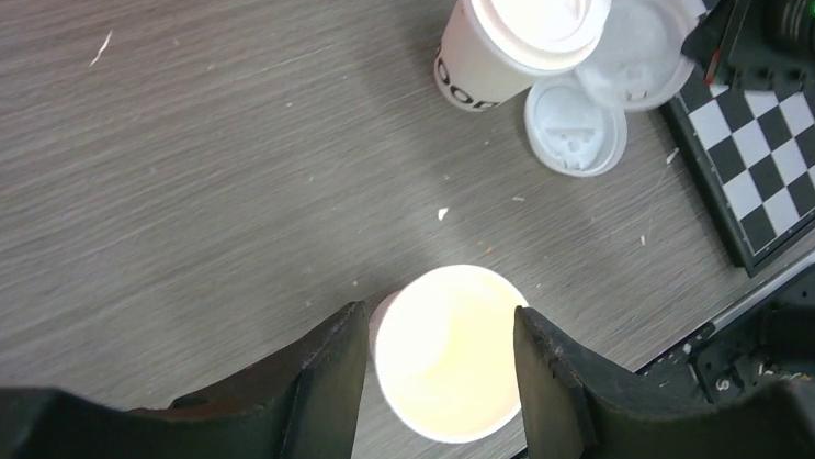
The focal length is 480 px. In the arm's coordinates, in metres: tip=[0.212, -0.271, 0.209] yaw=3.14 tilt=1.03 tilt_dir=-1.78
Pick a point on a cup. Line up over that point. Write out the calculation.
Cup: at (477, 300)
Spot straight below the gripper: (385, 316)
Error right in the image ≈ 0.054 m
Error up in the image ≈ 0.009 m
Image right, in the arm's axes = (cos(yaw), sin(yaw)) = (cos(3.14), sin(3.14)) = (-1.000, 0.002)
Image up, in the arm's axes = (-sin(yaw), cos(yaw)) = (-0.002, -1.000)
Move = error right × image right + error up × image up = 0.054 × (-1.000, 0.002) + 0.009 × (-0.002, -1.000) = (-0.054, -0.009) m
New position = tip + move = (0.212, -0.271) + (-0.054, -0.009) = (0.158, -0.280) m
Length of the move = √((-0.054)² + (-0.009)²) = 0.055 m
Lined up already (within 0.02 m)? 0.055 ≥ 0.02, so no
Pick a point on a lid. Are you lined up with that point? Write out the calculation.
Lid: at (578, 132)
Spot straight below the gripper: (385, 316)
Error right in the image ≈ 0.181 m
Error up in the image ≈ 0.152 m
Image right, in the arm's axes = (cos(yaw), sin(yaw)) = (cos(3.14), sin(3.14)) = (-1.000, 0.002)
Image up, in the arm's axes = (-sin(yaw), cos(yaw)) = (-0.002, -1.000)
Move = error right × image right + error up × image up = 0.181 × (-1.000, 0.002) + 0.152 × (-0.002, -1.000) = (-0.181, -0.152) m
New position = tip + move = (0.212, -0.271) + (-0.181, -0.152) = (0.031, -0.423) m
Length of the move = √((-0.181)² + (-0.152)²) = 0.236 m
Lined up (within 0.02 m)? 0.236 ≥ 0.02, so no
